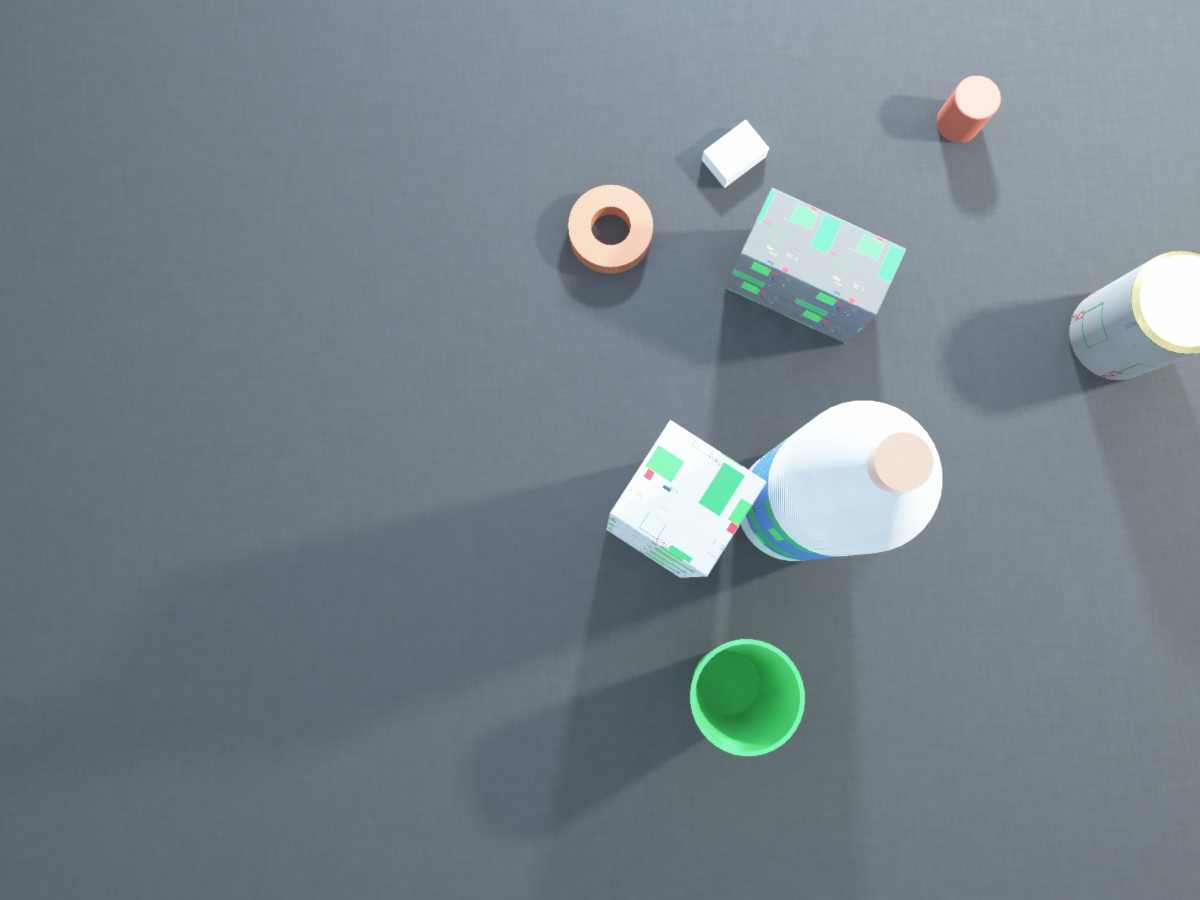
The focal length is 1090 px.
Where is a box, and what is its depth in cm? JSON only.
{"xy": [684, 503], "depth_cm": 64.9}
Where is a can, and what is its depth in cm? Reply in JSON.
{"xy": [1141, 319], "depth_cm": 76.5}
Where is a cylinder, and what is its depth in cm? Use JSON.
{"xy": [968, 109], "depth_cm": 84.7}
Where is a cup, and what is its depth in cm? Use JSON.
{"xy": [747, 697], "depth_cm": 83.5}
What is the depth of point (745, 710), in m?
0.832
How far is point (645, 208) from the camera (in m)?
0.866
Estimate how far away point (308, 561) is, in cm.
85.0
